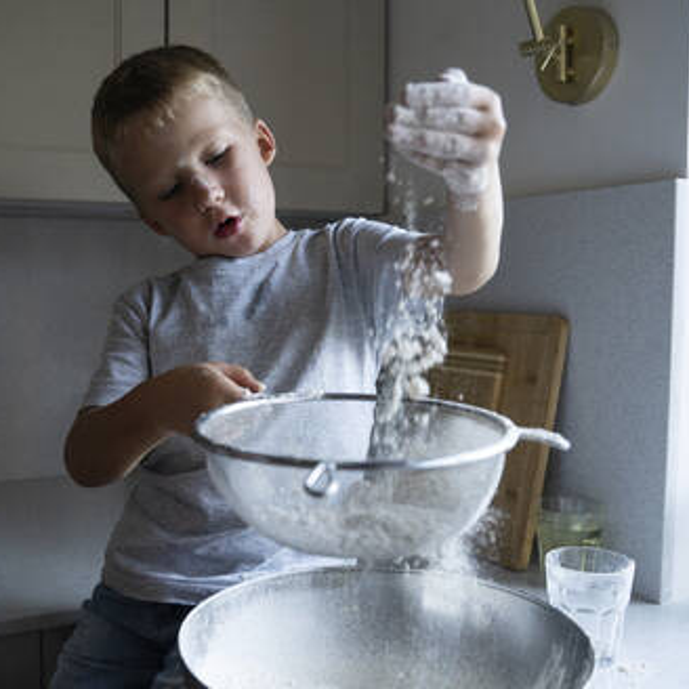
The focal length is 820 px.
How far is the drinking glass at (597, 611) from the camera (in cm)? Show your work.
Edges: (599, 547), (600, 667)
Actual span ~ 11.6 cm
Span in the image = sqrt((600 - 599)**2 + (667 - 547)**2) = 120 px
Distance = focal length * actual span / span in the image = 820 * 11.6 / 120 = 79.3 cm
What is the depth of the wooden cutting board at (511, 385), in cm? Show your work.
Edges: (551, 310), (509, 570)
Actual span ~ 34.5 cm
Span in the image = sqrt((551 - 509)**2 + (570 - 310)**2) = 263 px
Distance = focal length * actual span / span in the image = 820 * 34.5 / 263 = 107.6 cm
